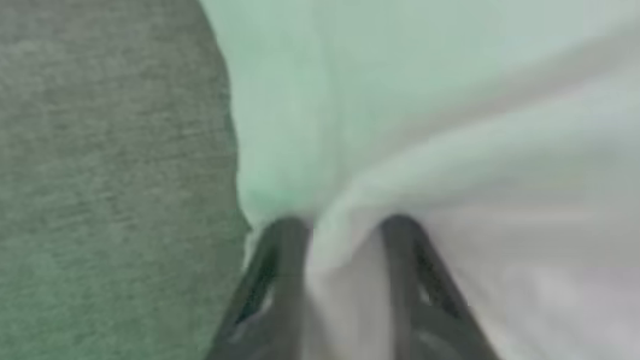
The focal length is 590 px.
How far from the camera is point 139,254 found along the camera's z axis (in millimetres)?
96

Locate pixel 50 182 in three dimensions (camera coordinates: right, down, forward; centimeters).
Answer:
(-4.2, 0.0, 9.3)

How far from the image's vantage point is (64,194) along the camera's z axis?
9.4 centimetres

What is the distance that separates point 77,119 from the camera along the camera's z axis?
93 mm

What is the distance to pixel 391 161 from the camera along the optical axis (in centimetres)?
9.5

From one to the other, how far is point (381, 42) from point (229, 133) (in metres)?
0.028

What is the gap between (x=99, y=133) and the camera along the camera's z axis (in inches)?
3.69

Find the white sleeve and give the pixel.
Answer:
(546, 29)

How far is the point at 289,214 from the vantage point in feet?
0.313

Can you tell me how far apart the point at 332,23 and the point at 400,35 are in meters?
0.011

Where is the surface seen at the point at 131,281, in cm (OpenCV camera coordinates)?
(-3.0, 1.6, 9.7)

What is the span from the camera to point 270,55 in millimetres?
94

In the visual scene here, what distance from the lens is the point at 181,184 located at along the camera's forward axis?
9.6 cm
